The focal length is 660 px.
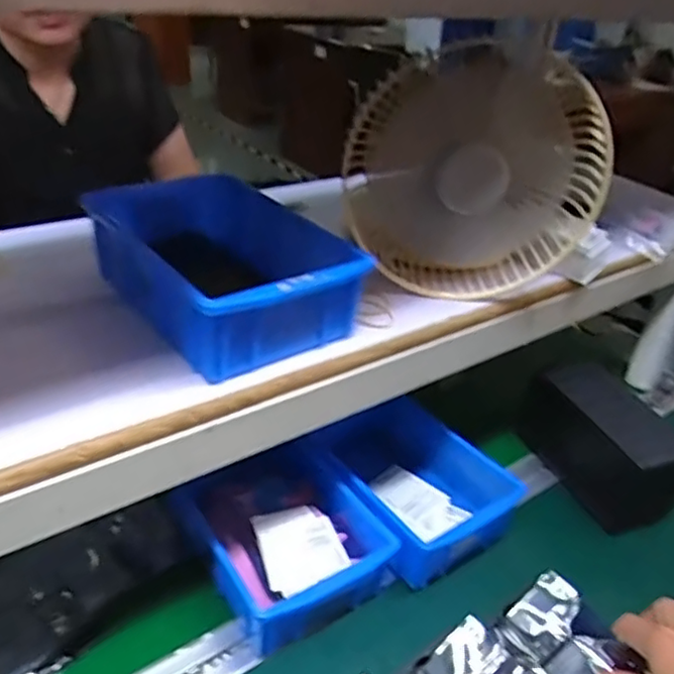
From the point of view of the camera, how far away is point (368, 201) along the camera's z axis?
54.3cm

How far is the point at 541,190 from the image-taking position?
0.537 metres

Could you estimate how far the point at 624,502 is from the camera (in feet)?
2.131

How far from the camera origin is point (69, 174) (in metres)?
0.957

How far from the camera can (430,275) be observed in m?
0.567

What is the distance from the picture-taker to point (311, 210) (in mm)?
664

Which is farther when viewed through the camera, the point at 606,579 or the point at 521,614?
the point at 606,579

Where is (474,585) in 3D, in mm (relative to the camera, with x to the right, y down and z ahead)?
(122, 221, 584)

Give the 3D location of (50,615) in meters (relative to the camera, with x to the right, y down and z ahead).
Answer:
(-0.208, 0.203, 0.478)

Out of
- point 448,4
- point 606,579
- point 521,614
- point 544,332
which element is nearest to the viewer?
point 521,614

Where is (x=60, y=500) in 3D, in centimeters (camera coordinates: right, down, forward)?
(-22.9, 13.6, 54.4)

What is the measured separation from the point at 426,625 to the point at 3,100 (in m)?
0.835

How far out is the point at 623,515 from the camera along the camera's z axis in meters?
0.660

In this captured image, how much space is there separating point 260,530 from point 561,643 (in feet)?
0.859

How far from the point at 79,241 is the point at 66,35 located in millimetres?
502

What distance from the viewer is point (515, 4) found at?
85.8 cm

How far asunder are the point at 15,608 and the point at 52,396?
157mm

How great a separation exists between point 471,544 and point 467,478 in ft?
0.244

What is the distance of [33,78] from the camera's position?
2.999ft

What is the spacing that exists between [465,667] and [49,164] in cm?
83.5

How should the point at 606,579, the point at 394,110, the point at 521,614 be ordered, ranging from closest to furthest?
the point at 394,110 < the point at 521,614 < the point at 606,579

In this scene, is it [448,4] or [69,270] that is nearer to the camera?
[69,270]

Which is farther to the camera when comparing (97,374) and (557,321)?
(557,321)
